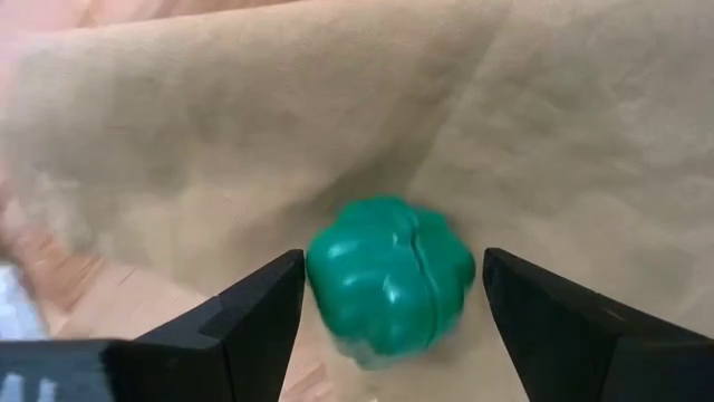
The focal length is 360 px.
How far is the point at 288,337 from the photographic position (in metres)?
0.09

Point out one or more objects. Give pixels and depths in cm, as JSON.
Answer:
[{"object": "green toy vegetable", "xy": [389, 278], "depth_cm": 9.1}]

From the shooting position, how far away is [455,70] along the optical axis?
0.303ft

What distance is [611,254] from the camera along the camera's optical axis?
4.41 inches

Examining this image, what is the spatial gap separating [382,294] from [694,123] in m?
0.09

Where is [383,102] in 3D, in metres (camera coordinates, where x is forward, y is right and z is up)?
(0.097, 0.005, 0.027)

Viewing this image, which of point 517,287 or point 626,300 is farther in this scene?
point 626,300

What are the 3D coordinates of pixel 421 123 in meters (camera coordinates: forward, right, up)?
(0.101, 0.016, 0.022)

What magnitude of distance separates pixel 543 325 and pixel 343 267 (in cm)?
4.8

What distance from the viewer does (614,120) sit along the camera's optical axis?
0.310ft

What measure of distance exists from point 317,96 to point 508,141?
0.06 metres

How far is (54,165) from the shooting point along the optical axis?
0.399ft

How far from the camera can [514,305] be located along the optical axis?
0.09 meters

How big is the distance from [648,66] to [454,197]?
5.8 cm

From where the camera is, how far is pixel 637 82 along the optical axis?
89 millimetres

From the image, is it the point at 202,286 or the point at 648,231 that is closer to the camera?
the point at 648,231

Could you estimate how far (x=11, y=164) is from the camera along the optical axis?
0.13m
